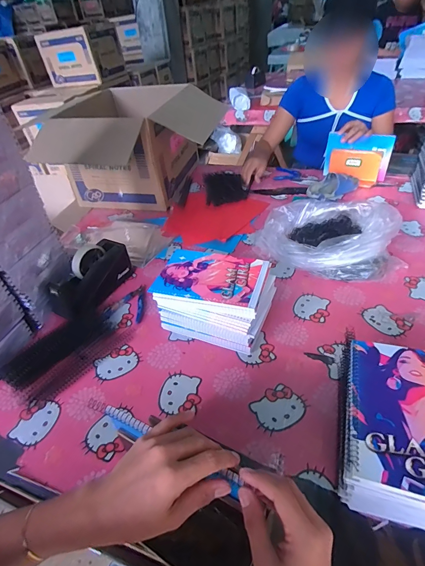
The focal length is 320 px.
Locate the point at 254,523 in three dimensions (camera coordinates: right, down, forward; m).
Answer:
(0.039, 0.224, 0.301)

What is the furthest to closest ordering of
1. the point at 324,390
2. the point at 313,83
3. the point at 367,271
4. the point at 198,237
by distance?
the point at 313,83 > the point at 198,237 > the point at 367,271 > the point at 324,390

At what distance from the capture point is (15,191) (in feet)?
2.02

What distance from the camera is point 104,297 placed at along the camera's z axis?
0.79m

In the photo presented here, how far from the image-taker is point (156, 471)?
11.84 inches

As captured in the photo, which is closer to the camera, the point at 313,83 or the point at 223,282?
the point at 223,282

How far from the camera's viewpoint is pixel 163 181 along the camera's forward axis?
1078 millimetres

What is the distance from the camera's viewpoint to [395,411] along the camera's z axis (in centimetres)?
40.6

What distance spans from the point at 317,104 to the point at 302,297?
3.010ft

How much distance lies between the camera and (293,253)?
765mm

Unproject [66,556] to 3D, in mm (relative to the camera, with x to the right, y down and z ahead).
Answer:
(-508, 956, 1128)

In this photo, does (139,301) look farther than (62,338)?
Yes

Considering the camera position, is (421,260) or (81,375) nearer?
(81,375)

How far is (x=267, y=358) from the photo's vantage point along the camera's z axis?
0.62 metres

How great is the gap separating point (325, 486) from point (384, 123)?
1.30 meters

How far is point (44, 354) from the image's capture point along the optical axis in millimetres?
649

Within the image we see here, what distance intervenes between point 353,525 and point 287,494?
0.20 metres

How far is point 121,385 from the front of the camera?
607 mm

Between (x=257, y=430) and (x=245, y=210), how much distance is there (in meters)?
0.72

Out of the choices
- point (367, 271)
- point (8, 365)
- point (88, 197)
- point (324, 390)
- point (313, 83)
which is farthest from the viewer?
point (313, 83)

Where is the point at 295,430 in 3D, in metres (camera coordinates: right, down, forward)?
(0.132, 0.234, 0.513)

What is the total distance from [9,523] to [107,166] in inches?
37.58

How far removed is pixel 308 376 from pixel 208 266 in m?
0.29
